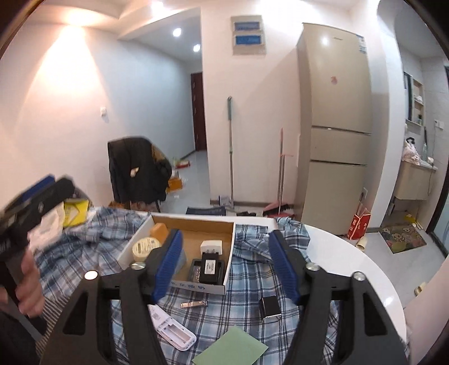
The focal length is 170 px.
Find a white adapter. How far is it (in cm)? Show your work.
Location: (210, 246)
Endpoints: (200, 247), (222, 247)
Span in pixels = 222 - 200 = 22 px
Actual span ≈ 4.6 cm
Distance = focal length × actual span / span in pixels = 170 × 4.6 / 22 = 35.5 cm
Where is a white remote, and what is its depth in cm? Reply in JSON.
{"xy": [170, 330], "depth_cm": 20.1}
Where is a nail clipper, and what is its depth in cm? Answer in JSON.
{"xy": [194, 304], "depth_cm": 25.8}
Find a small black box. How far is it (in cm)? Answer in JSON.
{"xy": [269, 308], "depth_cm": 22.1}
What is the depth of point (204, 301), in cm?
26.1
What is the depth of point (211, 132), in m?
1.703
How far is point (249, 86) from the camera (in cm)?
143.0
